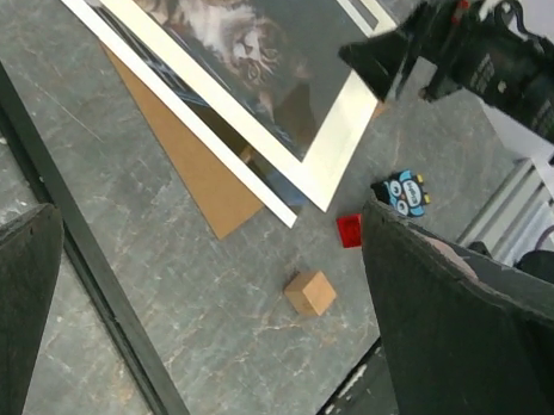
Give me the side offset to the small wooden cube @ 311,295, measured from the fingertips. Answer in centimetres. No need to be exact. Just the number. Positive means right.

9

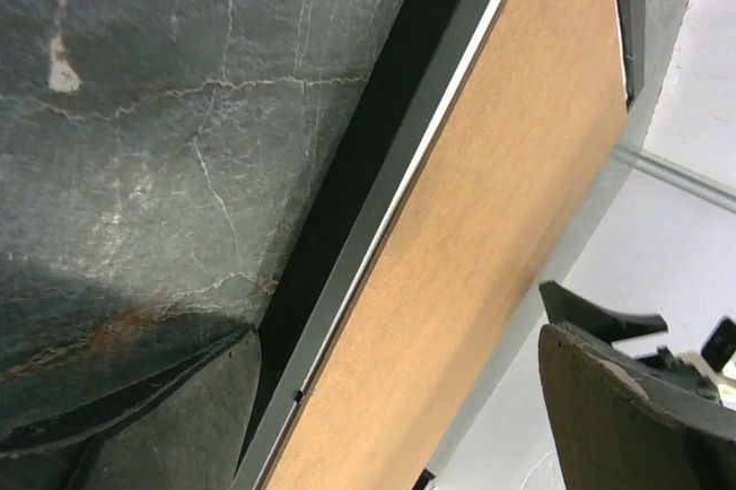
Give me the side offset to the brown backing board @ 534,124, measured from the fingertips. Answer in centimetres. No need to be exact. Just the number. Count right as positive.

7

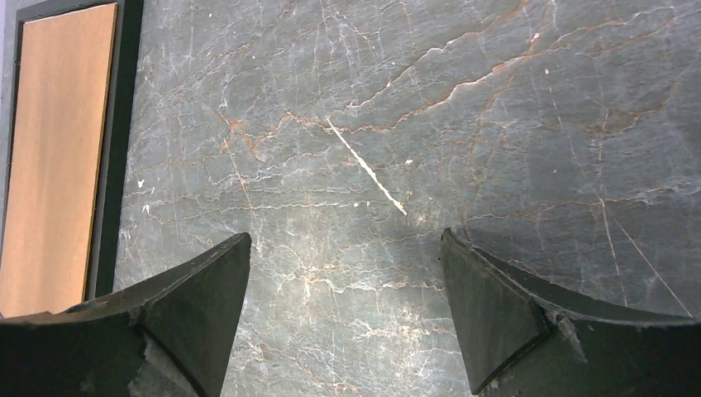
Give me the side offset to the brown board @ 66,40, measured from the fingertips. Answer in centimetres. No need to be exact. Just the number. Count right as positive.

-30

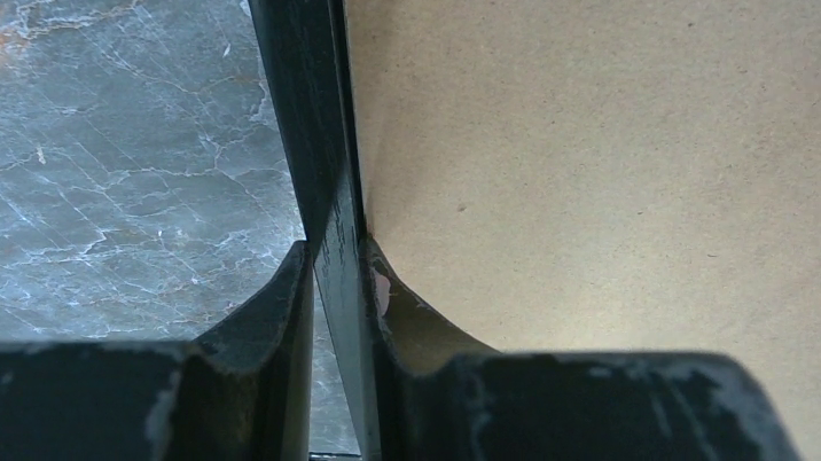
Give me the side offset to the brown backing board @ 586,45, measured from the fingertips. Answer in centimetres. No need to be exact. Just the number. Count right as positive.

5

